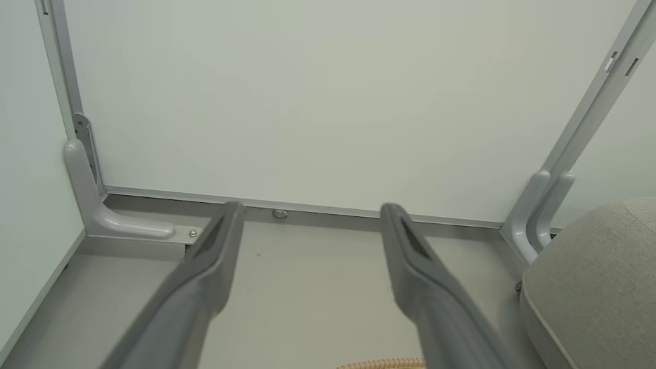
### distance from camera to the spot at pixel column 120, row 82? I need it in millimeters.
about 629 millimeters

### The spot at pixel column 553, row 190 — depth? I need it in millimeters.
about 854 millimeters

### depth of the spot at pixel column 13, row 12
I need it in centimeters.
about 39.3 centimeters

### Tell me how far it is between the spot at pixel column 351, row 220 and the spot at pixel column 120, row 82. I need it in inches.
about 24.9 inches

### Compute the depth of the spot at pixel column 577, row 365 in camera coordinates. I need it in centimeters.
about 51.0 centimeters

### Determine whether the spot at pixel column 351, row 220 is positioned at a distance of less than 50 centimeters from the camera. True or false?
false

